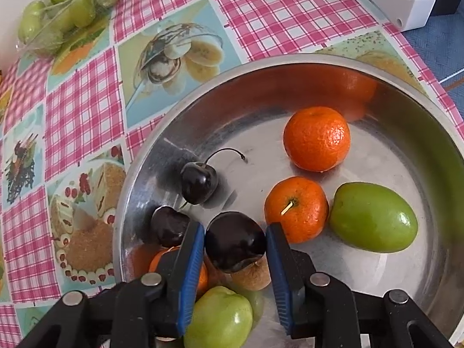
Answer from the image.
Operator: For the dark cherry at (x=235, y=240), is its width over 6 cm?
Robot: no
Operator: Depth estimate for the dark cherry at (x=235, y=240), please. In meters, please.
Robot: 0.116 m
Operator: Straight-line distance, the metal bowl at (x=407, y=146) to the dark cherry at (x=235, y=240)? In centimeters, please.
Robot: 12.5 cm
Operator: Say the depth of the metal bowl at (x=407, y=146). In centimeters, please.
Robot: 14.6 cm
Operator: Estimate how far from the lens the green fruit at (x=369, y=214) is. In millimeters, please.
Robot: 121 mm
